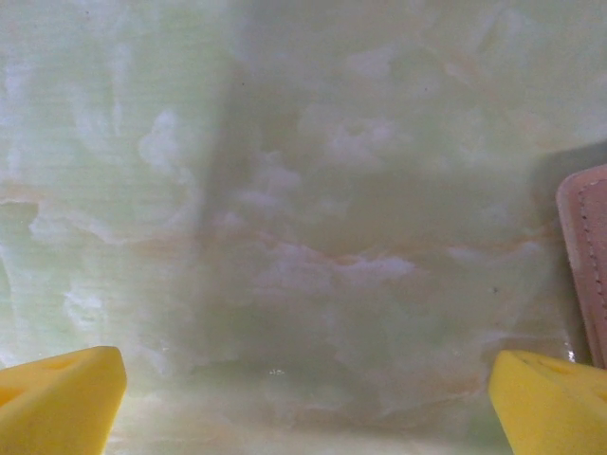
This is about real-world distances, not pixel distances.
Straight-line distance, point (510, 337) to point (432, 81): 6.5 cm.
From where the picture was taken, point (5, 267) is about 10.7 cm away.
Point (432, 81) sits 8.5 cm from the camera.
